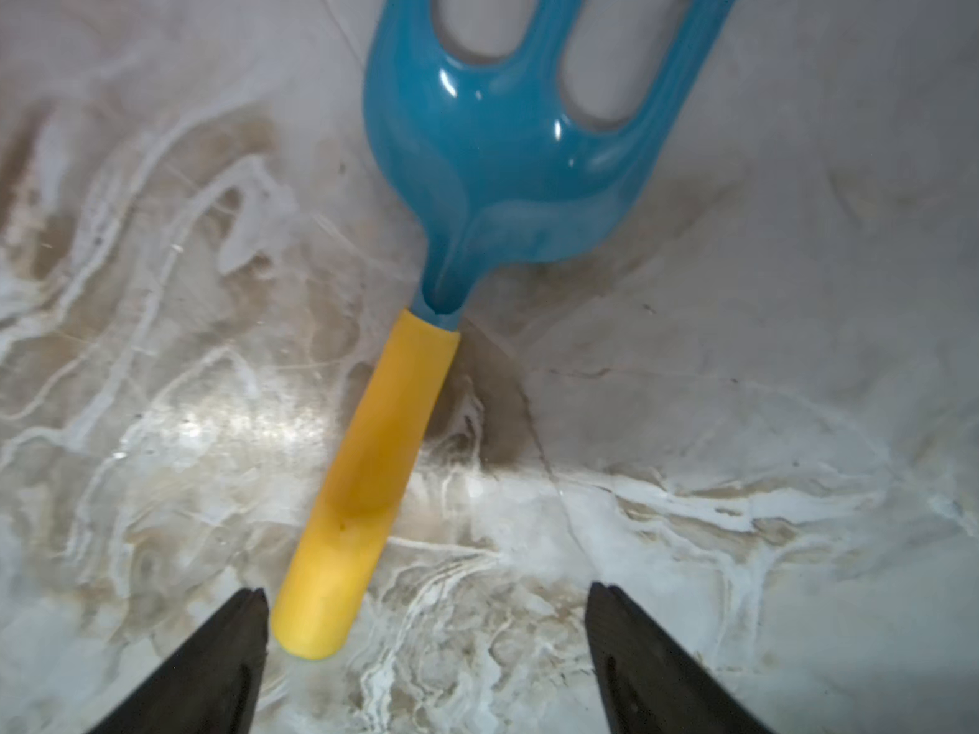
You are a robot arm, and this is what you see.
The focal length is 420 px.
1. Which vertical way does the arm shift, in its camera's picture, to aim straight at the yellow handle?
up
